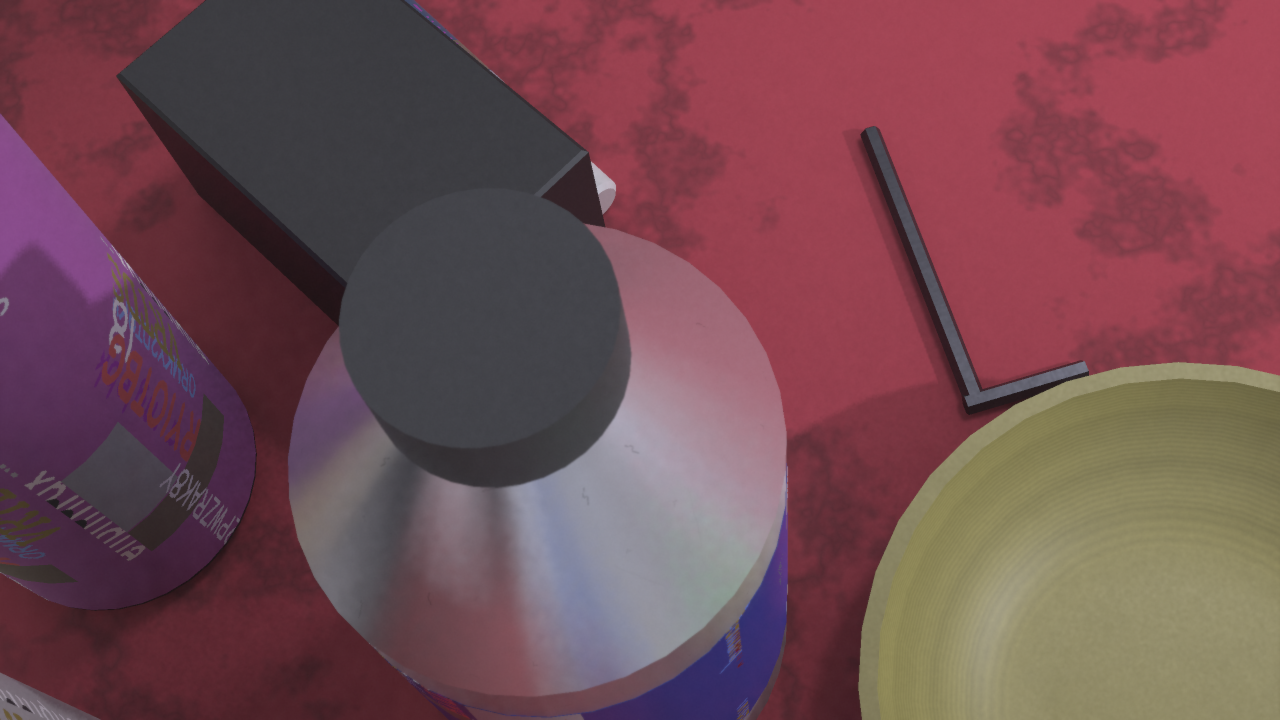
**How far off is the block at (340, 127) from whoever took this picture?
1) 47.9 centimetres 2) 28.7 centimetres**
2

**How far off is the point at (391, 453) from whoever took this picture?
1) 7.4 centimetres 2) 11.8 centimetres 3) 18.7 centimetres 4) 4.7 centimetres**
3

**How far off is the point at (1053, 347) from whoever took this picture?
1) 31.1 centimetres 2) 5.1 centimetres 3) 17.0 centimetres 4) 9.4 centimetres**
1

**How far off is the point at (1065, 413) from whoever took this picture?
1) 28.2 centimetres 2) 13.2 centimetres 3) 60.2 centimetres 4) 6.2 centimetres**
1

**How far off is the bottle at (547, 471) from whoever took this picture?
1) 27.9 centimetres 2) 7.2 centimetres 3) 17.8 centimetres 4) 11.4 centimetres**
3

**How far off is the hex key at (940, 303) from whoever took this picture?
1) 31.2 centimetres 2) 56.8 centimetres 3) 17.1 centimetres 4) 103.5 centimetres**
1

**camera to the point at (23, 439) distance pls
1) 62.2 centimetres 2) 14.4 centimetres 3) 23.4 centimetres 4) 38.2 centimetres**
3

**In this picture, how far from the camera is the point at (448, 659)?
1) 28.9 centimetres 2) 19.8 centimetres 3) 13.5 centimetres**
2

